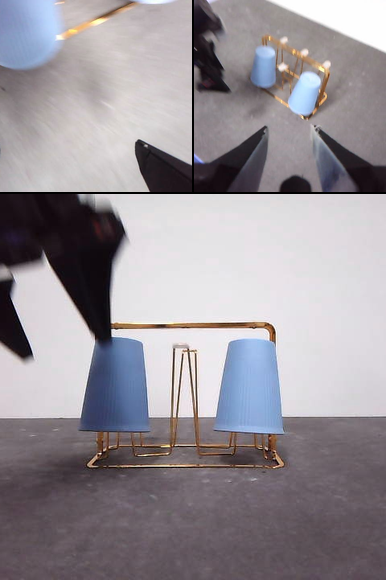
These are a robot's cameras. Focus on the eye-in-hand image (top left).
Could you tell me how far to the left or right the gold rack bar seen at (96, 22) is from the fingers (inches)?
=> right: 1.5
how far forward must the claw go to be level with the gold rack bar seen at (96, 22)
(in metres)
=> 0.178
